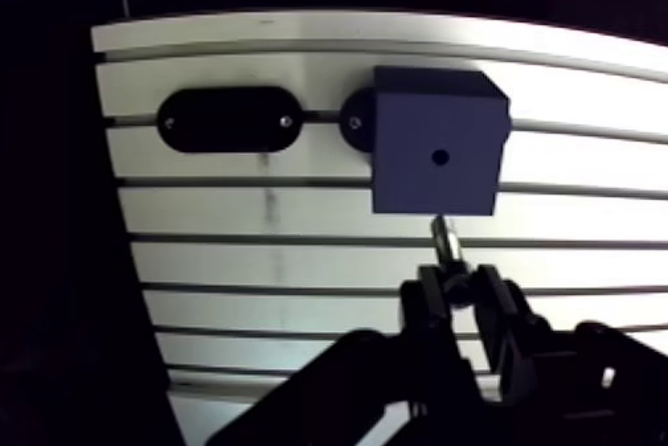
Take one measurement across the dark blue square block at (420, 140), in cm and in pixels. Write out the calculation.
True size ~ 7.4 cm
Endpoints: (374, 139), (503, 143)
Size in the image = sqrt((503 - 374)**2 + (143 - 139)**2) = 129 px
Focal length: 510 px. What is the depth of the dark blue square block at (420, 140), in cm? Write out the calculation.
Depth = focal length * true size / size in the image = 510 * 7.4 / 129 = 29.3 cm
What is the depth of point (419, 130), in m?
0.28
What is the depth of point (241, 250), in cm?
39.8
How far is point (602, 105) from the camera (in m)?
0.34
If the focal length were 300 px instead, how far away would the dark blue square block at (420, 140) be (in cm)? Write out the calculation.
Depth = focal length * true size / size in the image = 300 * 7.4 / 129 = 17.2 cm
